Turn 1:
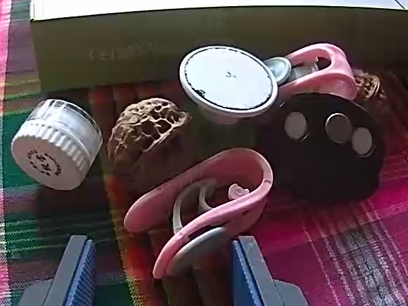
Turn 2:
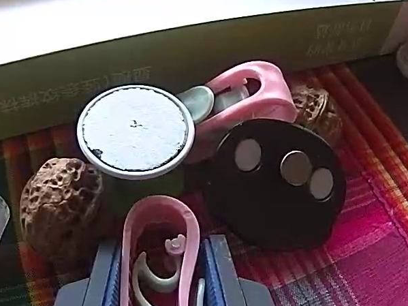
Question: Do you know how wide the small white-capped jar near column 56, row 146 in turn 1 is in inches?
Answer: About 1.0 inches

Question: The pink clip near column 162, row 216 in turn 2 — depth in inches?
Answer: About 4.8 inches

